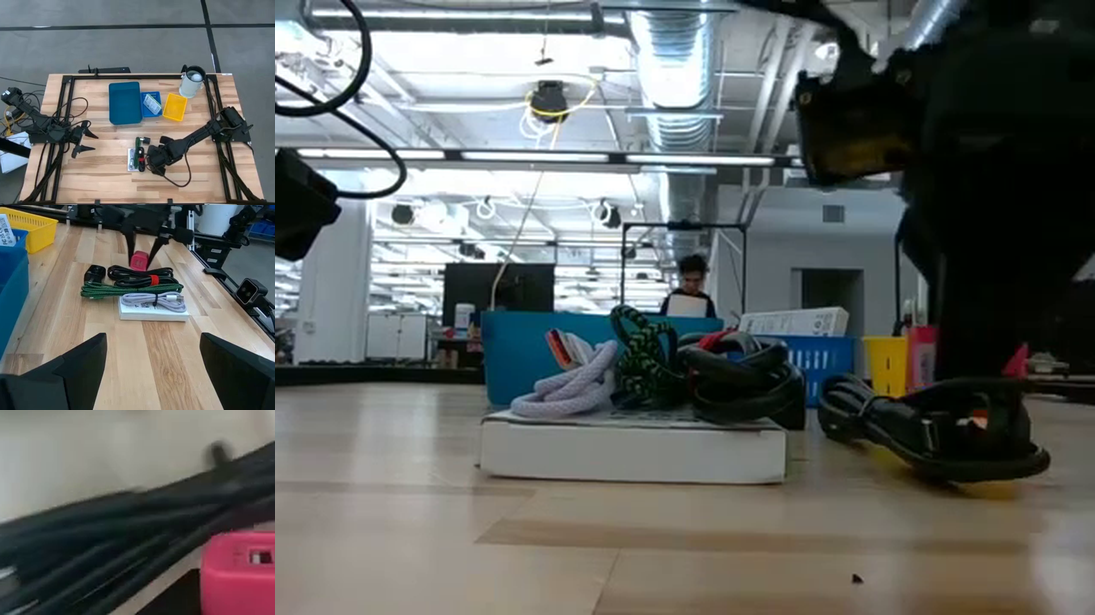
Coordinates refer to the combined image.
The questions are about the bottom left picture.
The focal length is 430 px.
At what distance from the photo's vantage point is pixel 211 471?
112 millimetres

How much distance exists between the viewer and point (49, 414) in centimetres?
12.8

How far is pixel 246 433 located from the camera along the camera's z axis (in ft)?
0.382

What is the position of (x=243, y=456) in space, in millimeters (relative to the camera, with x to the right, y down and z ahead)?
(28, -15, 110)

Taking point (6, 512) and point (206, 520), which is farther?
point (6, 512)

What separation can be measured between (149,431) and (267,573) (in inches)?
2.40

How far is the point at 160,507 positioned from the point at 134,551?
1.4 centimetres

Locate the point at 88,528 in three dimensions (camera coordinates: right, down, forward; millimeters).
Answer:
(-12, 4, 117)

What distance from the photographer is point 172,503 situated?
11.2 cm

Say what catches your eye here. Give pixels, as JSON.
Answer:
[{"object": "loose coiled black cable", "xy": [221, 516]}]

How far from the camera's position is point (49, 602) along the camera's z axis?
0.407 ft

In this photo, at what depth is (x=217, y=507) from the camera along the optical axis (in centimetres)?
11.0

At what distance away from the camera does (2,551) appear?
123 millimetres

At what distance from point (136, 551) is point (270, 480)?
0.131ft

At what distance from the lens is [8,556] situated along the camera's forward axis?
0.124 meters

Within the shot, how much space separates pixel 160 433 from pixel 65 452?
27 millimetres
